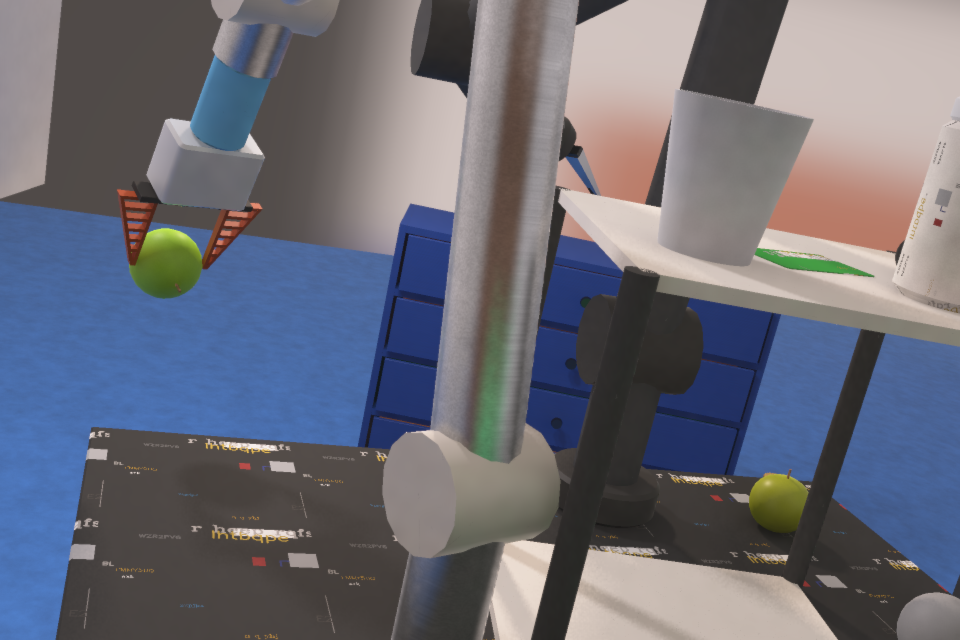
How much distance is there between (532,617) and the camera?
0.802 metres

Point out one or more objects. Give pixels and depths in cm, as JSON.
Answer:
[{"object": "card", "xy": [808, 262], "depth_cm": 72.2}]

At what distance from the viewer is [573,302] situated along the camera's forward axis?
240.5 cm

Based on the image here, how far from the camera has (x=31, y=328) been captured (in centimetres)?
341.7

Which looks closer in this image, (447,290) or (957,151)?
(447,290)

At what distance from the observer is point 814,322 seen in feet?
20.020

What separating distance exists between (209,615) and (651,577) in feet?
1.249

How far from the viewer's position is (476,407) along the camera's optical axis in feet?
1.896

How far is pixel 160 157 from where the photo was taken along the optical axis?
0.877m

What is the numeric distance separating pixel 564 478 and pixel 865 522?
2606 millimetres

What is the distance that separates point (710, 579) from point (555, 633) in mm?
344

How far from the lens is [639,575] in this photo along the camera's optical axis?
2.963 ft

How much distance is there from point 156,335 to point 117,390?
541mm

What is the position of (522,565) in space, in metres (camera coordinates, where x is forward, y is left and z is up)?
(0.877, -0.036, -0.207)

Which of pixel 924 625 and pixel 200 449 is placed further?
pixel 200 449

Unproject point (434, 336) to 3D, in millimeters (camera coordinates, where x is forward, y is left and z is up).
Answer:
(2433, 106, -39)

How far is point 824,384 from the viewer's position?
4.812 m

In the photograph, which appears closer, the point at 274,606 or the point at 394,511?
the point at 394,511
